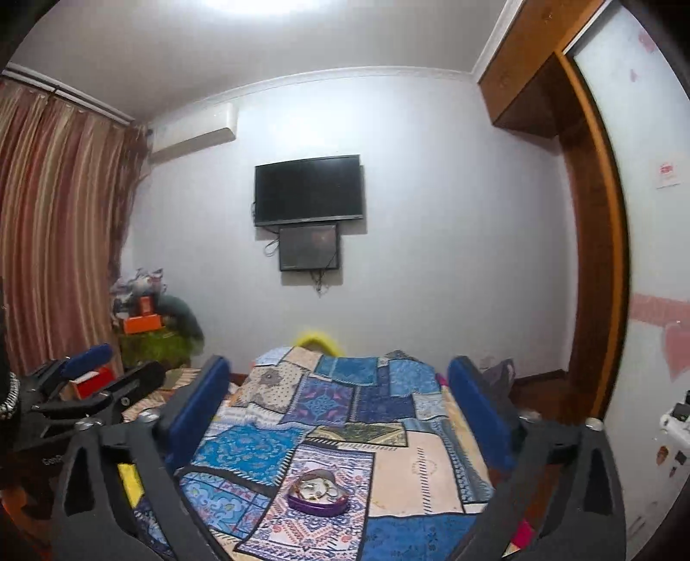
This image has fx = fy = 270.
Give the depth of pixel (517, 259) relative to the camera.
Approx. 1.59 m.
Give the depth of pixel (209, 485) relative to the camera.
Approx. 0.35 m.
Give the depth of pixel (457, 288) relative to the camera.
Approx. 1.66 m.
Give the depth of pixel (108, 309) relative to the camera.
Approx. 1.47 m.
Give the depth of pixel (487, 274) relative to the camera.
Approx. 1.63 m.
